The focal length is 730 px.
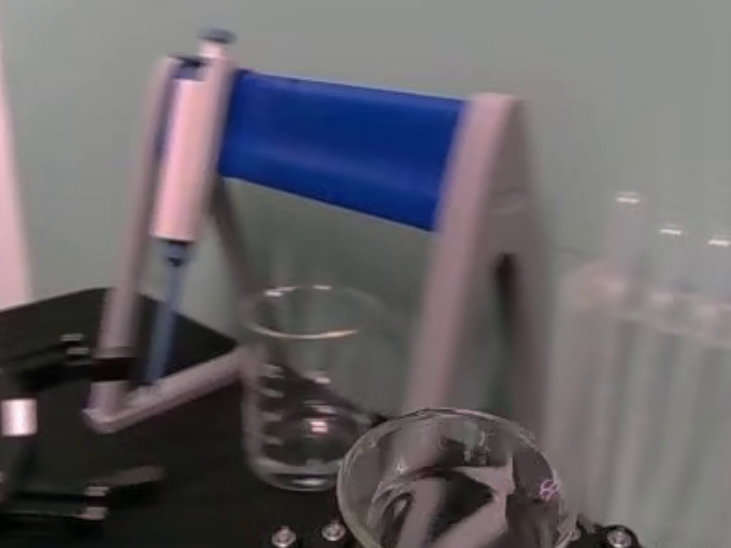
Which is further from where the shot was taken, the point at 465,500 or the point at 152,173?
the point at 152,173

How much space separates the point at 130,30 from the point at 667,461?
616mm

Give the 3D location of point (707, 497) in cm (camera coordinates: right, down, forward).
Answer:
(19.5, 12.7, 40.6)

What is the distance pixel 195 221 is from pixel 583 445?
0.273 m

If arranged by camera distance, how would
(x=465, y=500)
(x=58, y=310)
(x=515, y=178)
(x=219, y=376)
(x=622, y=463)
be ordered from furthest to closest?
(x=58, y=310) → (x=219, y=376) → (x=622, y=463) → (x=515, y=178) → (x=465, y=500)

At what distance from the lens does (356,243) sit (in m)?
0.568

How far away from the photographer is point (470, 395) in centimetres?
52.5

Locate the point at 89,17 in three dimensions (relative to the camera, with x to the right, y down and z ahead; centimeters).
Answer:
(-28.8, -26.9, 76.9)

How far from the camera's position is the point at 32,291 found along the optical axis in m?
1.076

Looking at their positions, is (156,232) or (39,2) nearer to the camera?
(156,232)

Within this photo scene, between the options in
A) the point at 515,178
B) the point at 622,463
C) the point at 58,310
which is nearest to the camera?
the point at 515,178

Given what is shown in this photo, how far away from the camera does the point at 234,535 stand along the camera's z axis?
453 mm

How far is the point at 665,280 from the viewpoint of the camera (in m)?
0.344

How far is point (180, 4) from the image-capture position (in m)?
0.654

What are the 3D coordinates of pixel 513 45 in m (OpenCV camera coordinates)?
(0.089, -0.137, 0.427)

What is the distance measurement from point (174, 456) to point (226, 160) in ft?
0.708

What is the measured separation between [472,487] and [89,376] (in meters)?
0.278

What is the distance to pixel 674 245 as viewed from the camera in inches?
13.11

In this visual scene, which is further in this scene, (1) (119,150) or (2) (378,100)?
(1) (119,150)

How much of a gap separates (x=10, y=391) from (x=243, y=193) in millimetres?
338

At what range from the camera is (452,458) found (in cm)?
16.0

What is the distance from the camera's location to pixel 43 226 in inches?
39.10

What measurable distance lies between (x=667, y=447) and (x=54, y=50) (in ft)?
2.520
